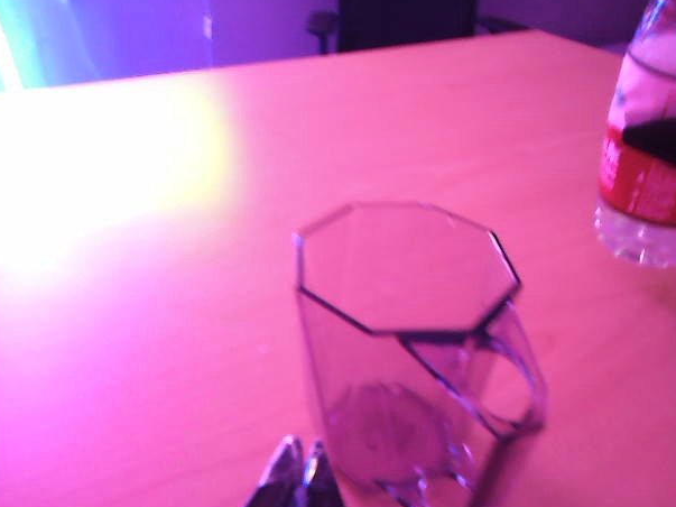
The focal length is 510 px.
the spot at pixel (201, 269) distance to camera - 0.342 meters
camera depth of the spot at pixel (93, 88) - 0.623 meters
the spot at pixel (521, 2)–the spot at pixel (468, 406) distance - 2.329 meters
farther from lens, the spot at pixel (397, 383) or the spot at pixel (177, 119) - The spot at pixel (177, 119)
